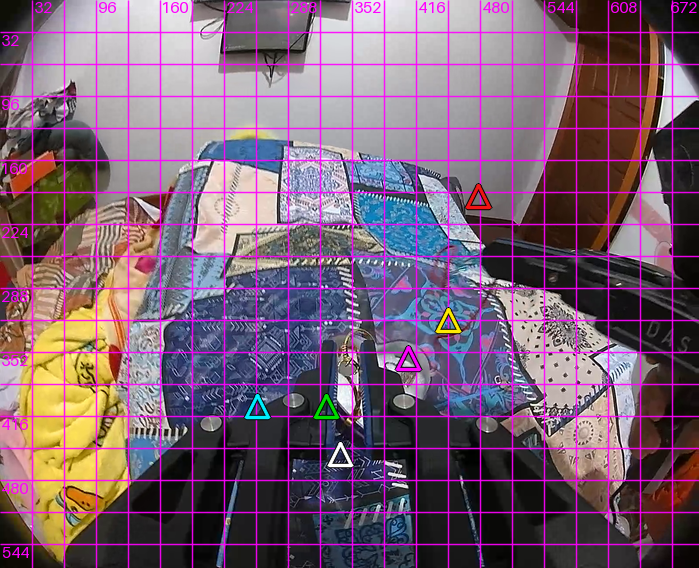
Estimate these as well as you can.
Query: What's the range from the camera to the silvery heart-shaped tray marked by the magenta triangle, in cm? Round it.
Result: 24 cm
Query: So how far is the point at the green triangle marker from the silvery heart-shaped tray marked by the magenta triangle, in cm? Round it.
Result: 17 cm
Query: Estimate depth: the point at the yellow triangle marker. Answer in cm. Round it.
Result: 29 cm
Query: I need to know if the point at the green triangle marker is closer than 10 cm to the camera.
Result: yes
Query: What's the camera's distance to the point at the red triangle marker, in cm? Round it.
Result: 178 cm
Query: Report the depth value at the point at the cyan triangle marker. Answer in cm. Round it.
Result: 19 cm
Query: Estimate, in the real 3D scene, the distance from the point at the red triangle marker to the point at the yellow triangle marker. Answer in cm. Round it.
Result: 184 cm
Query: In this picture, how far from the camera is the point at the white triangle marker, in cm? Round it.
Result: 18 cm
